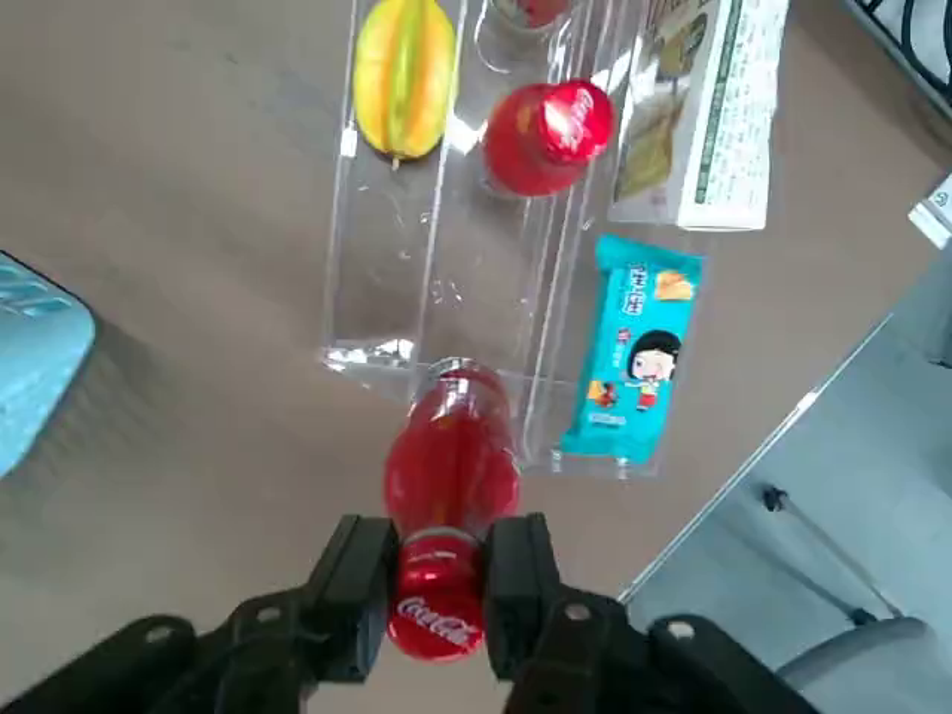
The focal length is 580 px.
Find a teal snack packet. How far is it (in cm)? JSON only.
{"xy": [649, 286], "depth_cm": 29.5}
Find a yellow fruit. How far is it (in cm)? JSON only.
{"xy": [405, 55], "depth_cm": 36.6}
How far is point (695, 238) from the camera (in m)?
0.479
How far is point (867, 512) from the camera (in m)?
1.474
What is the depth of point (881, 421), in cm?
141.2
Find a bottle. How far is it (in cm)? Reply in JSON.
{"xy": [432, 610], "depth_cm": 12.5}
